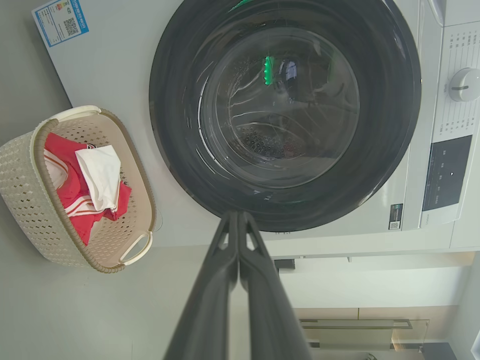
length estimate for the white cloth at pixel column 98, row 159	12.4 centimetres
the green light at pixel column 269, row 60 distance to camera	48.1 centimetres
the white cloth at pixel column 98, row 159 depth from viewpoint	45.3 centimetres
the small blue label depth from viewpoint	44.1 centimetres
